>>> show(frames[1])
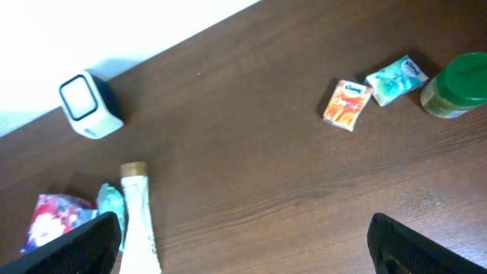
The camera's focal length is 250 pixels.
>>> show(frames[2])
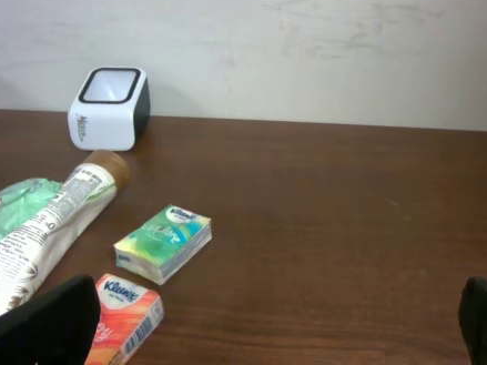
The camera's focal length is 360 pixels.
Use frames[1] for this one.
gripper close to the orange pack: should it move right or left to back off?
left
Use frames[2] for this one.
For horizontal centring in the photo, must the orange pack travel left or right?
right
